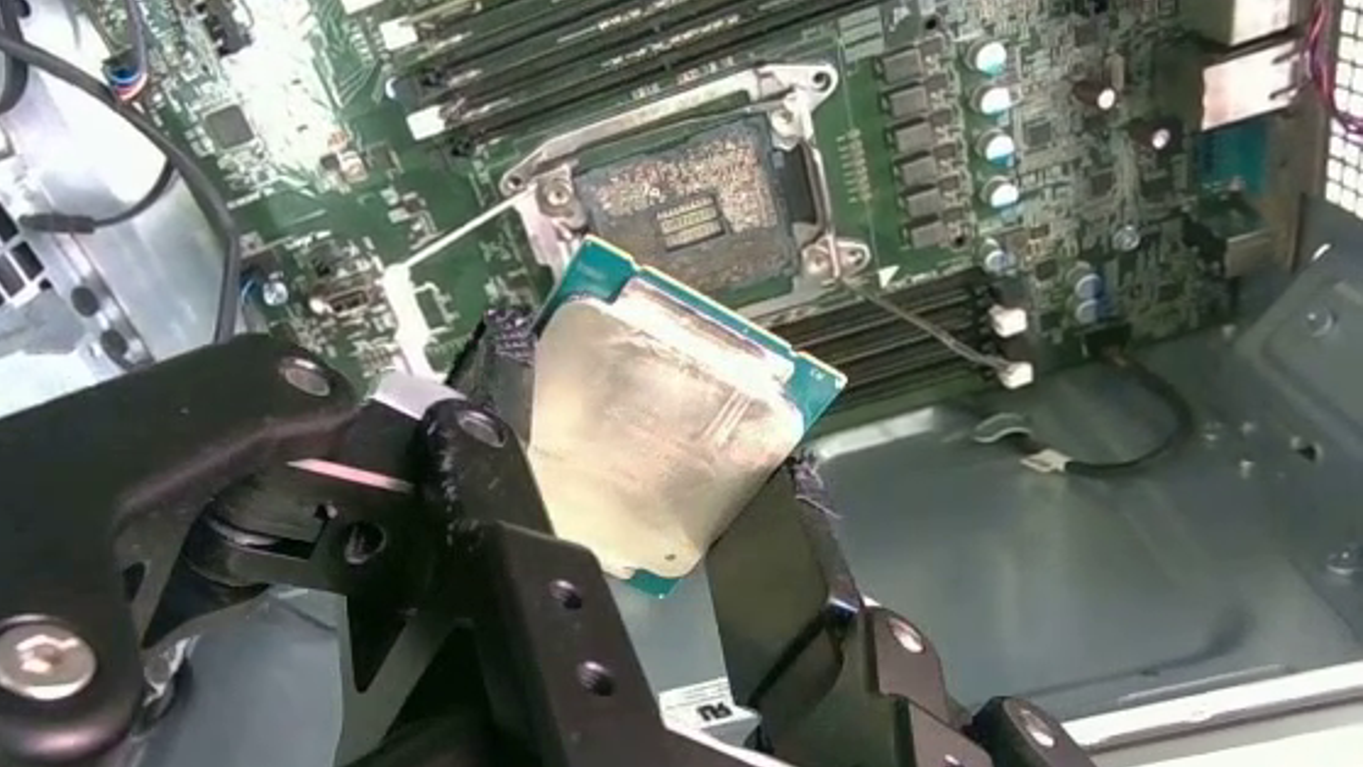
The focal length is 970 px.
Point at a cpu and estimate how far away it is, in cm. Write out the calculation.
Location: (658, 423)
Endpoints: (533, 364), (757, 490)
Size in pixels = √((757 - 533)² + (490 - 364)²) = 257 px
Physical size ≈ 4.1 cm
Depth = focal length · physical size / size in pixels = 970 · 4.1 / 257 = 15.5 cm
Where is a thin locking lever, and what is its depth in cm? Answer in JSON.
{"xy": [939, 330], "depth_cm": 31.8}
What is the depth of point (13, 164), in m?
0.31
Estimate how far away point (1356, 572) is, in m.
0.23
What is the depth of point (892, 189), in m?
0.29
